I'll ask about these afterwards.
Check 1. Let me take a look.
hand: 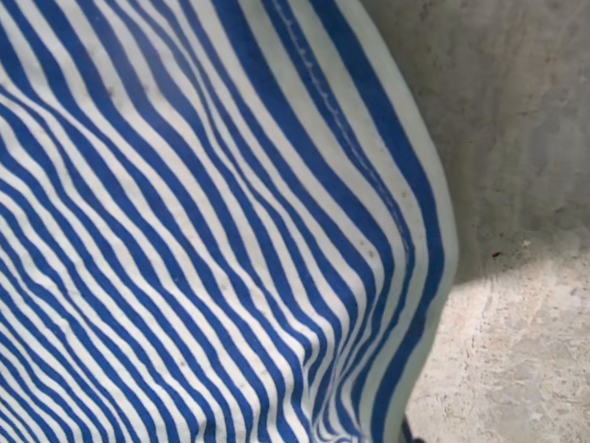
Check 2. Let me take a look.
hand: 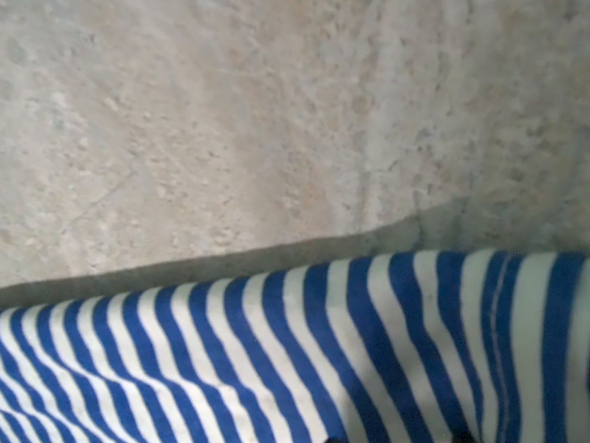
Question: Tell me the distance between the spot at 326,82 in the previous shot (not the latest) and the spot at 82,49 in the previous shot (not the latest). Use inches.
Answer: 2.5

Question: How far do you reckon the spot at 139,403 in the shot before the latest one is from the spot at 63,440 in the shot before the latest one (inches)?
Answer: 2.0

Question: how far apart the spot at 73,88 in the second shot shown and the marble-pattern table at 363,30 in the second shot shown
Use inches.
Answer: 2.6

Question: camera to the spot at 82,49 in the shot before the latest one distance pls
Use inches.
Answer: 4.9

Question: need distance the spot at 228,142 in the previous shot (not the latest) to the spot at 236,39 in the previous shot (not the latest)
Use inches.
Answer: 1.0

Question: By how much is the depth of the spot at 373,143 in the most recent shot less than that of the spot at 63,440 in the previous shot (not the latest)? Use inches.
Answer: 5.3

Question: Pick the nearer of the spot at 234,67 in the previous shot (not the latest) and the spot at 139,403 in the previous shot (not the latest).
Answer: spot at 234,67 in the previous shot (not the latest)

